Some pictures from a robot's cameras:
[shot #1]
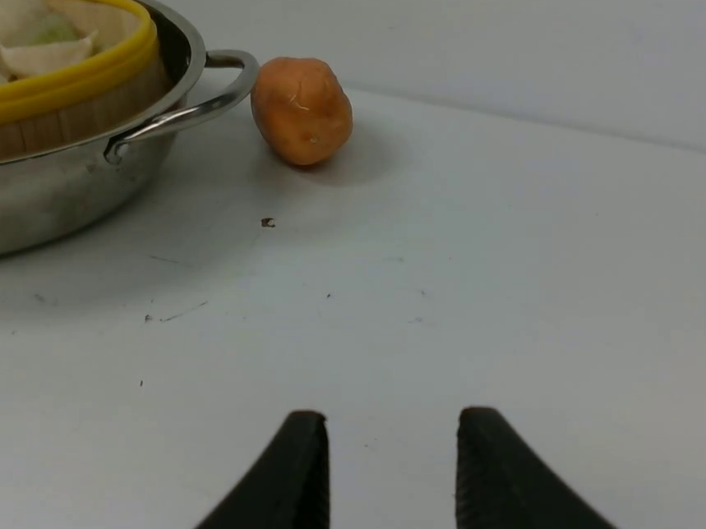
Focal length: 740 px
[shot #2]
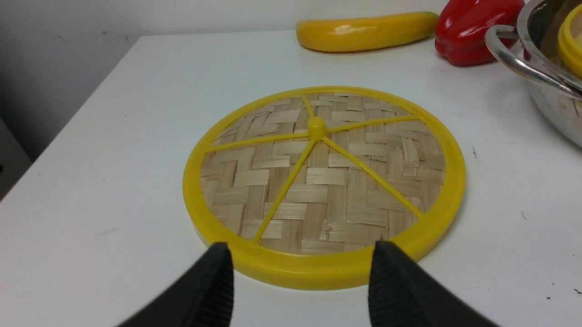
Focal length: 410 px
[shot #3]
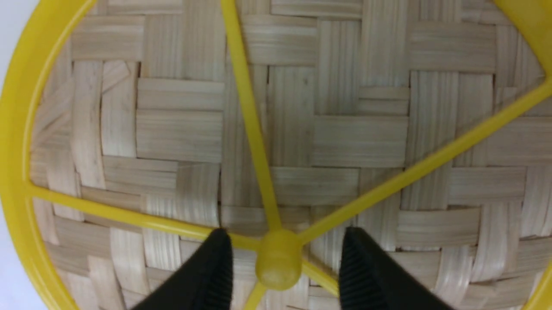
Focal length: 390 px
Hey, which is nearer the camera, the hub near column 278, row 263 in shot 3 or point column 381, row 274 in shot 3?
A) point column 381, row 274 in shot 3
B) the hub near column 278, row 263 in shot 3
A
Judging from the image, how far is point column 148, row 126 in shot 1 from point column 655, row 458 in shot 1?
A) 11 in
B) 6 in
A
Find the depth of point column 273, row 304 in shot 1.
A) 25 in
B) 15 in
B
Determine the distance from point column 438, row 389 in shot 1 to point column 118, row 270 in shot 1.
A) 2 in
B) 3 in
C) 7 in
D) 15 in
C
